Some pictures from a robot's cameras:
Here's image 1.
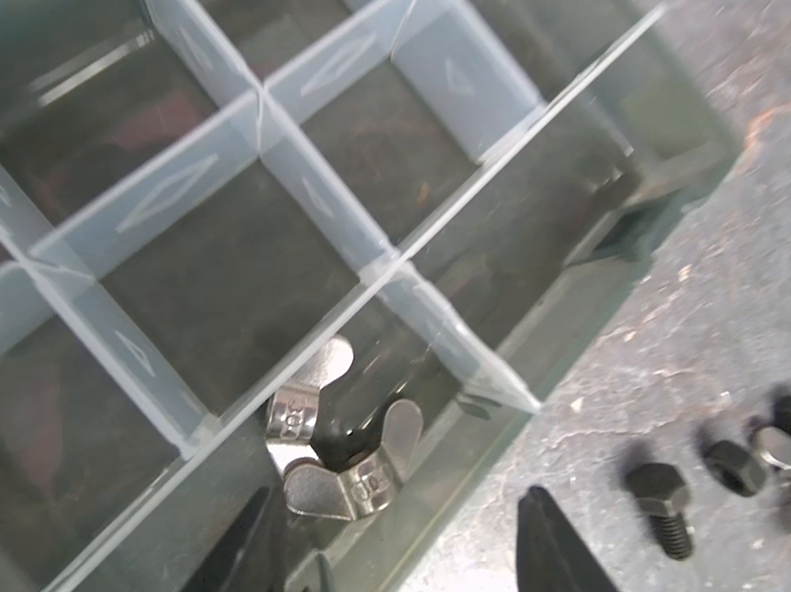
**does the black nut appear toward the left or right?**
Right

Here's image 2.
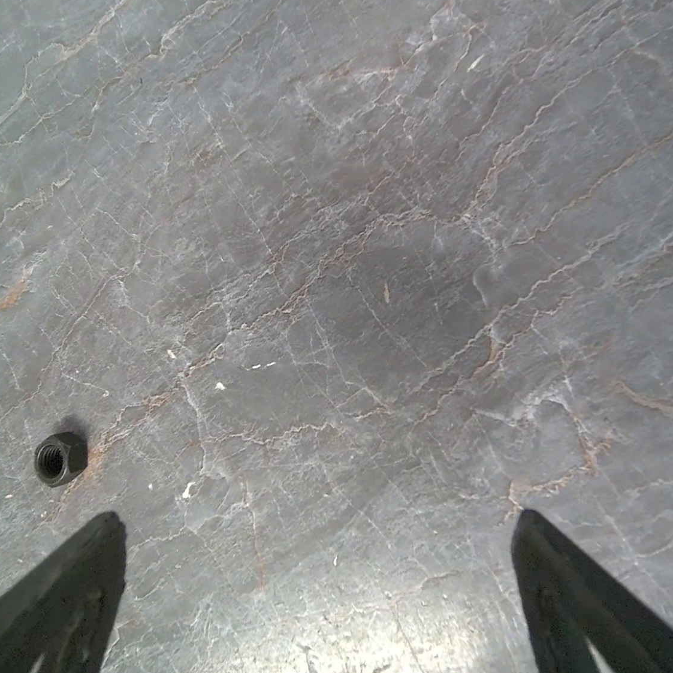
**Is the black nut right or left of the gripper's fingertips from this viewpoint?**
Left

